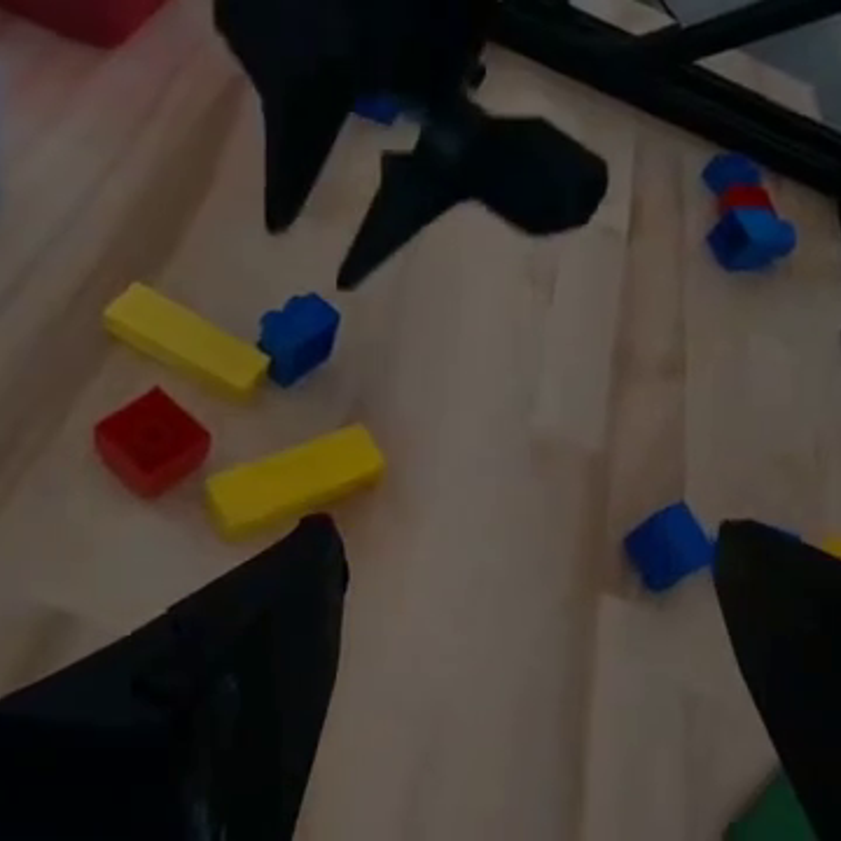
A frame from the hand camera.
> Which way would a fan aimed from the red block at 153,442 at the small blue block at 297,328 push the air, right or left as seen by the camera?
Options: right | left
right
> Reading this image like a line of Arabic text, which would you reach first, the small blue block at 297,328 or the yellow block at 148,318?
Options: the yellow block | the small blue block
the small blue block
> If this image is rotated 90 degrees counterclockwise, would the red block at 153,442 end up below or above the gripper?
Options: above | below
below
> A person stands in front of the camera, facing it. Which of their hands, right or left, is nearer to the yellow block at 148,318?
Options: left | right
right
